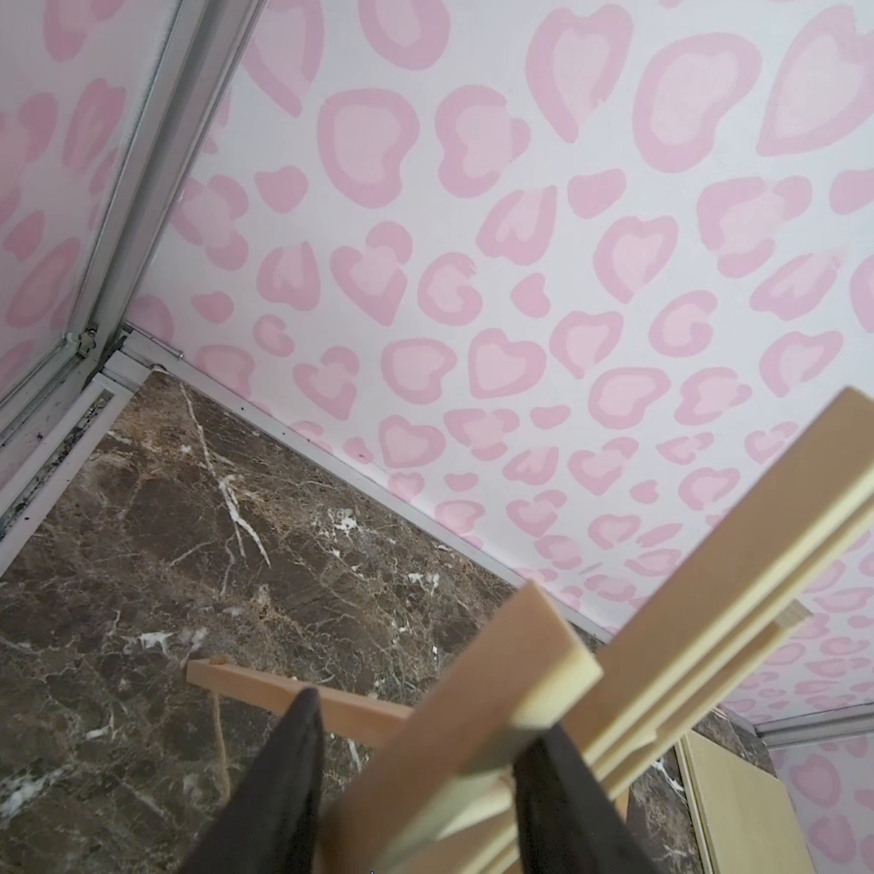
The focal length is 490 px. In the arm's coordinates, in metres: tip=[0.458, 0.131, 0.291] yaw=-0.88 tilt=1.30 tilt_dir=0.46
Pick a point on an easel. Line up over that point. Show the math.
Easel: pixel (421, 817)
Going straight down, the gripper lands at: (376, 727)
Gap right in the image ≈ -0.010 m, after correcting for the viewing angle (in raw pixels, the point is right of the landing spot)
Gap up in the image ≈ -0.018 m
Image right, in the arm's axes = (cos(yaw), sin(yaw)) = (cos(-0.88), sin(-0.88)) = (0.637, -0.771)
Image up, in the arm's axes = (-sin(yaw), cos(yaw)) = (0.771, 0.637)
Move = gap right × image right + gap up × image up = -0.010 × (0.637, -0.771) + (-0.018) × (0.771, 0.637) = (-0.020, -0.004) m
Target = tip + move = (0.458, 0.131) + (-0.020, -0.004) = (0.438, 0.127) m
Distance to move = √((-0.020)² + (-0.004)²) = 0.02040 m
Lined up already (within 0.02 m)? 0.02040 ≥ 0.02, so no
